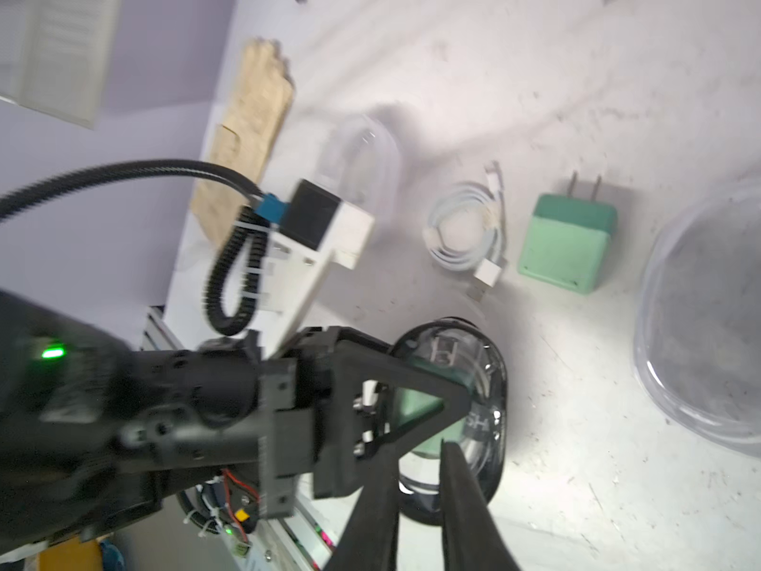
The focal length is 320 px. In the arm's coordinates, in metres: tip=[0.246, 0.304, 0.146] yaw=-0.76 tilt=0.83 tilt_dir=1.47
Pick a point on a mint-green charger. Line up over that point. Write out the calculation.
Mint-green charger: at (421, 403)
Where the gripper would land: (531, 394)
Offset right in the image ≈ -0.047 m
Offset up in the image ≈ -0.002 m
Image right, in the arm's axes = (cos(yaw), sin(yaw)) = (cos(-0.76), sin(-0.76)) = (0.725, -0.689)
Image up, in the arm's axes = (-sin(yaw), cos(yaw)) = (0.689, 0.725)
Move = offset right × image right + offset up × image up = -0.047 × (0.725, -0.689) + (-0.002) × (0.689, 0.725) = (-0.035, 0.031) m
Target = tip + move = (0.246, 0.304) + (-0.035, 0.031) = (0.211, 0.335) m
Distance to move = √((-0.035)² + 0.031²) = 0.047 m
Lined up already (within 0.02 m)? 0.047 ≥ 0.02, so no
